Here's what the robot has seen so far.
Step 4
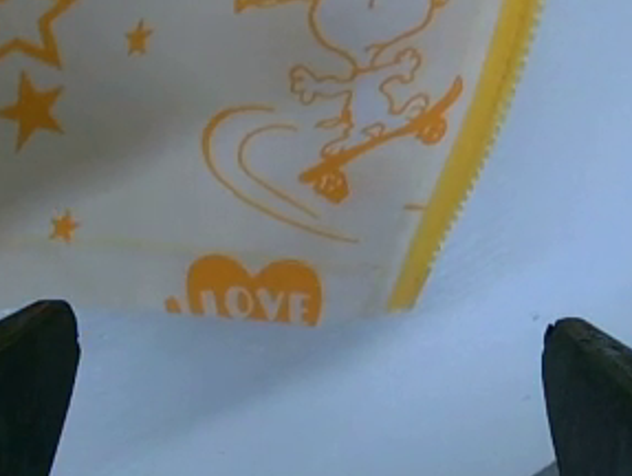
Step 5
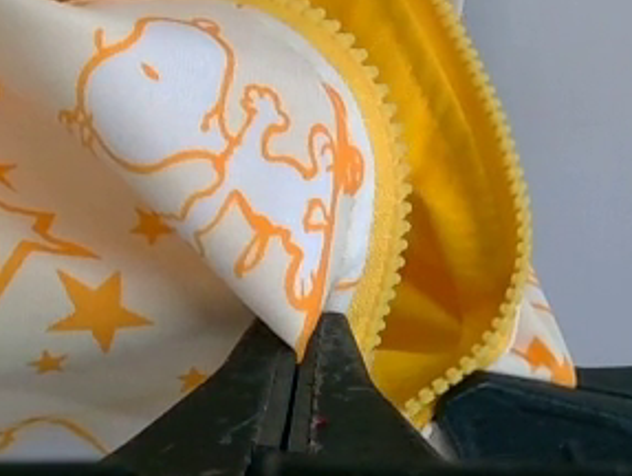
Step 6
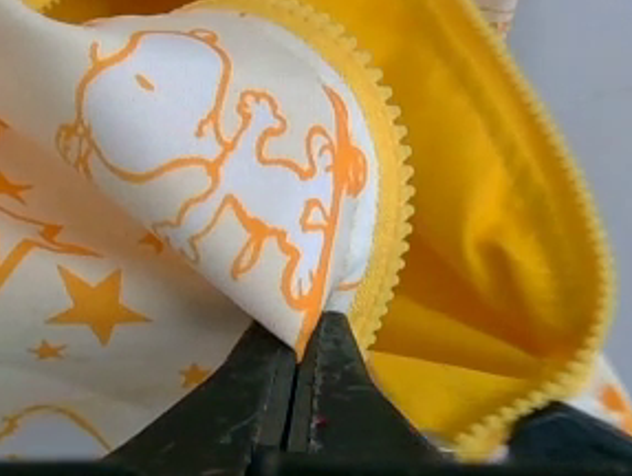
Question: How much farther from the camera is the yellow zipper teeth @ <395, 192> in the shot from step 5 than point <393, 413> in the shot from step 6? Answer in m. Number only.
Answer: 0.056

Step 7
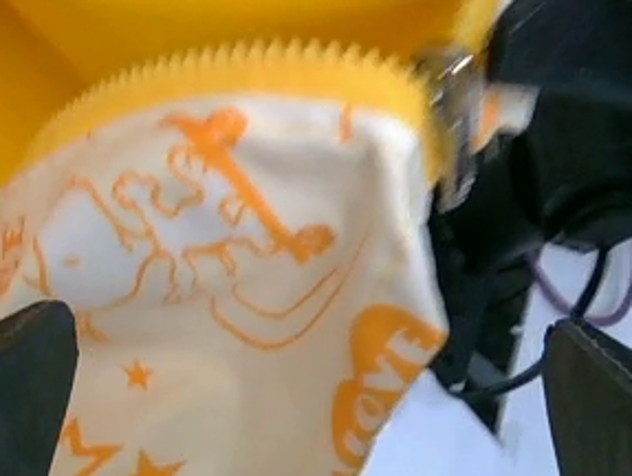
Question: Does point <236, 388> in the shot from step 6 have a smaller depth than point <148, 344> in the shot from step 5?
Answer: Yes.

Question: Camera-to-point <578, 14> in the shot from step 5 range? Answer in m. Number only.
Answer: 0.656

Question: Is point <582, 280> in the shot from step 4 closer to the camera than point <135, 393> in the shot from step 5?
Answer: No.

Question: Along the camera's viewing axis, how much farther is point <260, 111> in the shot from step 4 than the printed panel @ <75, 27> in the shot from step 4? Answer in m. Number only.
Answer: 0.028

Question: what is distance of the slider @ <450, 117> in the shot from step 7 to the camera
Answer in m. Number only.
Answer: 0.163

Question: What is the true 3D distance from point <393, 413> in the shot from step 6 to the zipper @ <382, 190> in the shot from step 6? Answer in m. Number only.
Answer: 0.066

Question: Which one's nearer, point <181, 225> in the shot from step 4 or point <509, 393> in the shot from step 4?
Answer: point <181, 225> in the shot from step 4

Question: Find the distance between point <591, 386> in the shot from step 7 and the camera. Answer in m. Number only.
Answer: 0.119

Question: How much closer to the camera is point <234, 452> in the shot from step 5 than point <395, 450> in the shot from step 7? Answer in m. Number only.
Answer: 0.339

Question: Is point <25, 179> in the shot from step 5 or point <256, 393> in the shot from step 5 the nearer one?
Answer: point <256, 393> in the shot from step 5

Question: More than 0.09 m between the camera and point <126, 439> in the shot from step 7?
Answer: Yes.

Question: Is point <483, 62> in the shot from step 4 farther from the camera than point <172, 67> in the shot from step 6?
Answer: Yes.

